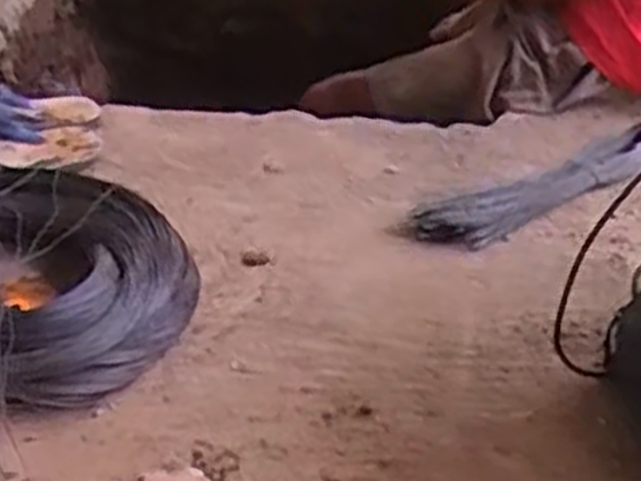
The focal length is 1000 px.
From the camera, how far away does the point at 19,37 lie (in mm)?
1534

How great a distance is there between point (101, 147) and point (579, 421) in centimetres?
60.5

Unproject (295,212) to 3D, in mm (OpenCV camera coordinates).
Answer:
(-30, -33, 1167)

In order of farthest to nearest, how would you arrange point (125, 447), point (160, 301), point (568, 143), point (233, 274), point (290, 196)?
point (568, 143) > point (290, 196) > point (233, 274) > point (160, 301) > point (125, 447)

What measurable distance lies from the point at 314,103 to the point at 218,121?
0.988 ft

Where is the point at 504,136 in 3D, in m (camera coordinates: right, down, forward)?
(0.240, -0.137, 1.346)

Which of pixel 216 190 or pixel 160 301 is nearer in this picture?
pixel 160 301

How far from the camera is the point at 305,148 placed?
1.267 metres

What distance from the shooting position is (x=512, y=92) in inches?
55.30

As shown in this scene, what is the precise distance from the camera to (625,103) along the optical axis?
1.424 m

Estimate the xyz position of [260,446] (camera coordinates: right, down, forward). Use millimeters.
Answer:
(-54, 183, 891)

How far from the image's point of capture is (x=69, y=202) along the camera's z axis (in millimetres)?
994

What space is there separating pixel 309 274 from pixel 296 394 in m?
0.175

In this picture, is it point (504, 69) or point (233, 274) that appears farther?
point (504, 69)

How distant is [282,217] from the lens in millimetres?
1158

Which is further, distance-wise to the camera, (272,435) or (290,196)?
(290,196)

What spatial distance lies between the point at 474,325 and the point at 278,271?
0.697 feet

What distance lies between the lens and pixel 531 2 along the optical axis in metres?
1.447

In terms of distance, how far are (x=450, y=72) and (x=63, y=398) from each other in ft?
2.853

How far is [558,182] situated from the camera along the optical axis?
124.8 centimetres

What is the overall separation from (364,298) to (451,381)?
0.455ft

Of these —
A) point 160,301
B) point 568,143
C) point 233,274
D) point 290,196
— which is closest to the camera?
point 160,301

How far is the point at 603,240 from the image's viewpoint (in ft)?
3.882
